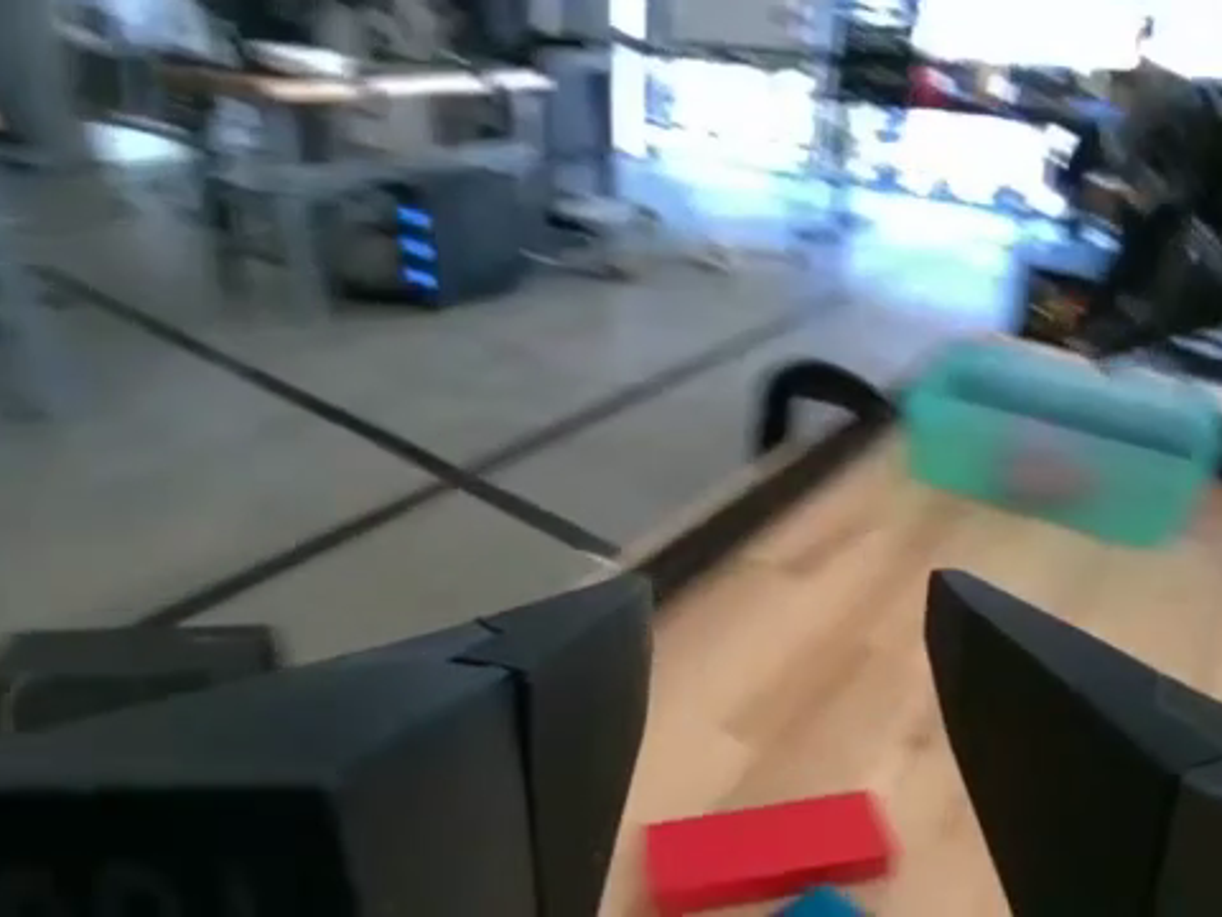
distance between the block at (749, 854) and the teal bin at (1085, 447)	32.5 centimetres
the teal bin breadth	18.2 centimetres
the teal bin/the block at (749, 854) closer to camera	the block
